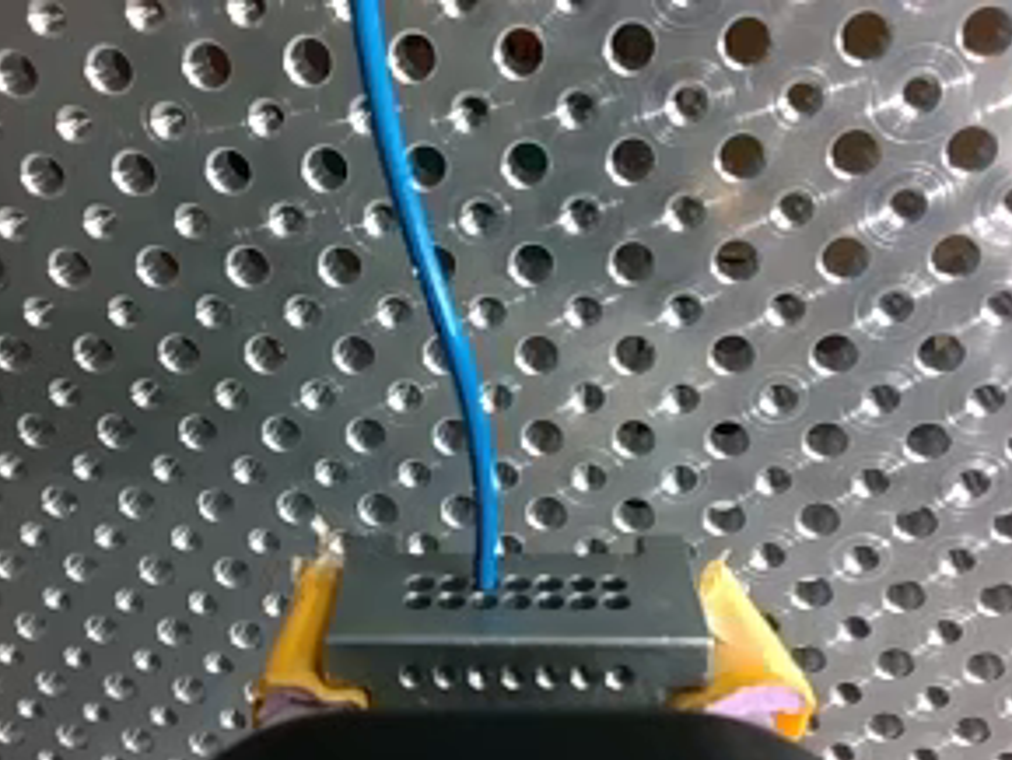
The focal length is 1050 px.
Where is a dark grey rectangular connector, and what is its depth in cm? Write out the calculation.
Position in the image: (586, 639)
Opposite edges: (330, 623), (705, 623)
Size in pixels = 705 - 330 = 375 px
Physical size: about 4.3 cm
Depth = focal length * physical size / size in pixels = 1050 * 4.3 / 375 = 12.0 cm
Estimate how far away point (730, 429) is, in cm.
23.3
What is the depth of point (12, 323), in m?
0.24
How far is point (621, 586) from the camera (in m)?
0.13
